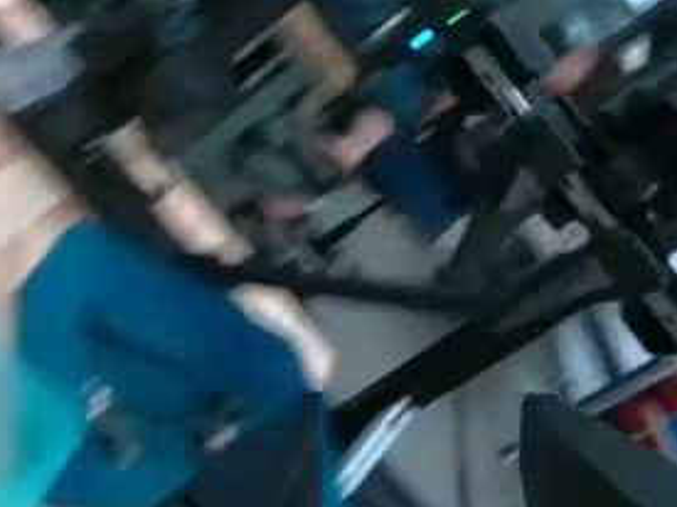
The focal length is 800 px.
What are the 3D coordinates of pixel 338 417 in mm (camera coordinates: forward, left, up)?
(720, 0, -149)

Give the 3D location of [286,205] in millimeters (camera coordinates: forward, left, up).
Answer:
(2548, 163, 150)

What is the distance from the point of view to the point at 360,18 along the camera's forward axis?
2203 mm

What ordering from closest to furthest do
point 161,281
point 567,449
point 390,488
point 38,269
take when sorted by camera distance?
point 567,449
point 38,269
point 161,281
point 390,488

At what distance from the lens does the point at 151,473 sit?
55.0 cm

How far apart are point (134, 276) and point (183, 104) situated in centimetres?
15.9

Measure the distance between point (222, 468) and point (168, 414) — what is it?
545mm

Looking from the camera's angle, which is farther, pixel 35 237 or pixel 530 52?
pixel 35 237

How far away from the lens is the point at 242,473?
0.259 ft

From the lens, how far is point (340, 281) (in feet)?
2.288

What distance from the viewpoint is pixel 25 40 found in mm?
723

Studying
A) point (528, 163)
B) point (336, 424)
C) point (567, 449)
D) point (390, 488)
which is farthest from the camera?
point (390, 488)

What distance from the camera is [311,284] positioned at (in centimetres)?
70.1

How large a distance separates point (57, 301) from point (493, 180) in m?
0.285

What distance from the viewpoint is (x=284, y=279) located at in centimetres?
70.1

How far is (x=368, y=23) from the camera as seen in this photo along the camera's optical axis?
7.334 feet

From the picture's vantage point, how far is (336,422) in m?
0.717

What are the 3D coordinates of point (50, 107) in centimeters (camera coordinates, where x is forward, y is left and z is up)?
(66.3, 23.6, 12.0)

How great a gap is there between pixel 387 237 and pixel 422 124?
2.065ft

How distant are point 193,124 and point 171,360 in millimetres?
200

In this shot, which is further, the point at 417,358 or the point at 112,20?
the point at 417,358

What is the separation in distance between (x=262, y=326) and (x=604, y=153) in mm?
376
